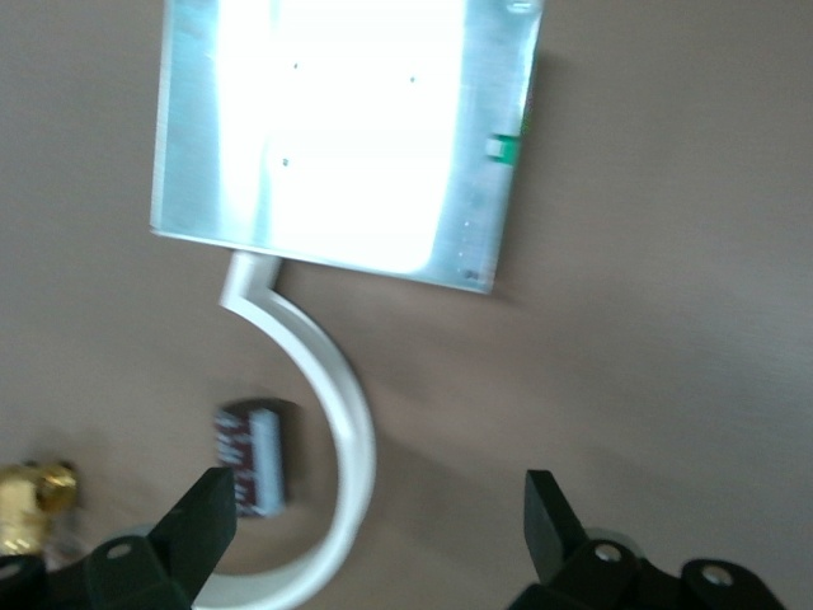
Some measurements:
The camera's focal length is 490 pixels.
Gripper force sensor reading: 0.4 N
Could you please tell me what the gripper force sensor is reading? The gripper force sensor is reading 0.4 N.
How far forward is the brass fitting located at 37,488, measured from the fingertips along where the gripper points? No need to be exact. 8 cm
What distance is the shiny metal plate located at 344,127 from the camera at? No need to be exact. 17 cm
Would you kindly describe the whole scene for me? A shiny rectangular object with a bright glare and a small green mark on its right side sits at the top, with a curved white hook-like piece just below it. Beside the curve is a small dark cylinder with a light stripe and pale markings, and a shiny gold-coloured part is at the lower left. The background is a plain brownish-grey surface, and two black gripper fingers reach in from the bottom corners.
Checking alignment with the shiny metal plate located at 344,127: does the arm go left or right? left
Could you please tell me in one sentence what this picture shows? It shows a shiny, flat rectangular object, a curved white piece, a small dark cylinder with a pale stripe and a gold-coloured metal part on a plain brownish-grey surface, with black gripper fingers at the bottom edge.
